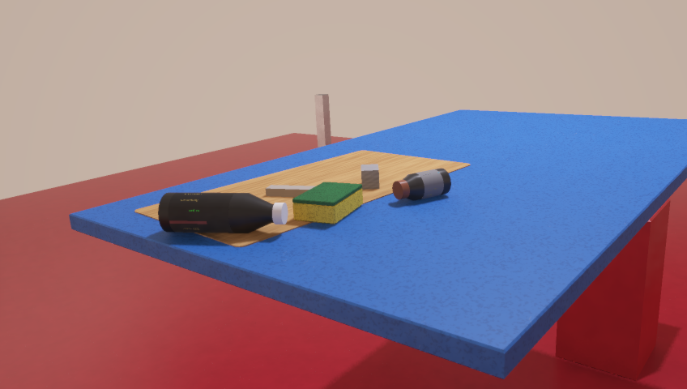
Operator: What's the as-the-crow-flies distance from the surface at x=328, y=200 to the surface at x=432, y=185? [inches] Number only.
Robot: 7
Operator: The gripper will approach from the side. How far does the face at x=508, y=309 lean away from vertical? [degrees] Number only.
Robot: 90
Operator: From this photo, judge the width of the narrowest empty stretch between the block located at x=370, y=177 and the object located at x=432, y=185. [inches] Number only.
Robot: 3
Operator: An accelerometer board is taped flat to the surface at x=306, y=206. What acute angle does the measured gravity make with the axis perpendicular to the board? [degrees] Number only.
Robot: 89
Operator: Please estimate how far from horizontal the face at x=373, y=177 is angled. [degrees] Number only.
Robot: 90
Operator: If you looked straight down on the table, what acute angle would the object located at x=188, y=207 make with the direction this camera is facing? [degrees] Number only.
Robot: 78
